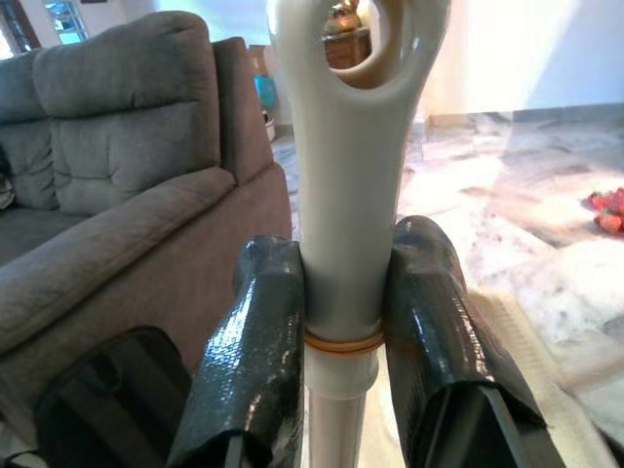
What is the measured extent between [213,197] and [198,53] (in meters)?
0.345

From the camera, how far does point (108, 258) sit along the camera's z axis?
2.674 ft

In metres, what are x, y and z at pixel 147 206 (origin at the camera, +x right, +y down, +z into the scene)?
(-0.375, -0.059, 0.896)

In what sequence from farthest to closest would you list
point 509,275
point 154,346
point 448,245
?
point 509,275, point 154,346, point 448,245

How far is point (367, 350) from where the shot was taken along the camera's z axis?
0.094 m

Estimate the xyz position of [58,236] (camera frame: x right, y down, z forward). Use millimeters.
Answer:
(-553, 9, 861)

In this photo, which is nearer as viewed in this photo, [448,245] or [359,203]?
[359,203]

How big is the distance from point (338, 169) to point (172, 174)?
101.7 centimetres

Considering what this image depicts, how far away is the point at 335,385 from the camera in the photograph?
0.336 ft

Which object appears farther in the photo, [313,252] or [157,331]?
[157,331]

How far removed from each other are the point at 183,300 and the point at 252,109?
0.542 metres

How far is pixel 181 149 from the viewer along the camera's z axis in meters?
0.988

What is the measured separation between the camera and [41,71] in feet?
3.827

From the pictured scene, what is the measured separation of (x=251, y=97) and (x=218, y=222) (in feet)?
1.196

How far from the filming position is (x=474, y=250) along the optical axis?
1.397 metres

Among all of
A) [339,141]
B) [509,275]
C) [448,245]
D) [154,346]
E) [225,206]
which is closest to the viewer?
[339,141]

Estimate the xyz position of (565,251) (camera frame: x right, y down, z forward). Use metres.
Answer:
(0.820, 0.061, 1.295)

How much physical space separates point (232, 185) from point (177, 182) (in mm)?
146

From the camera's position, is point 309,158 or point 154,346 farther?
point 154,346

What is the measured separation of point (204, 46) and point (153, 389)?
788 millimetres

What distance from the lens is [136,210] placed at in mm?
887

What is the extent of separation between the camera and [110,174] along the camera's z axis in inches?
43.74

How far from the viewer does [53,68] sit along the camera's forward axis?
1.119 metres
